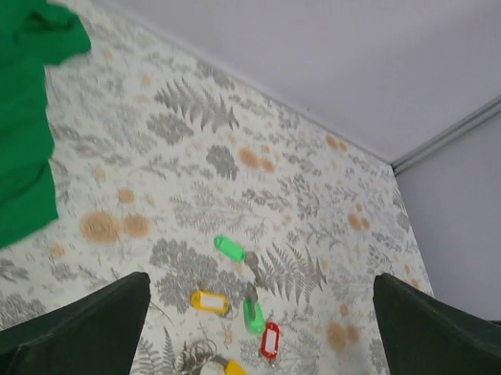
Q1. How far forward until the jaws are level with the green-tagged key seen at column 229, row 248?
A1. 22.0 centimeters

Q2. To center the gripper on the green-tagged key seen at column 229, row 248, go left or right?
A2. left

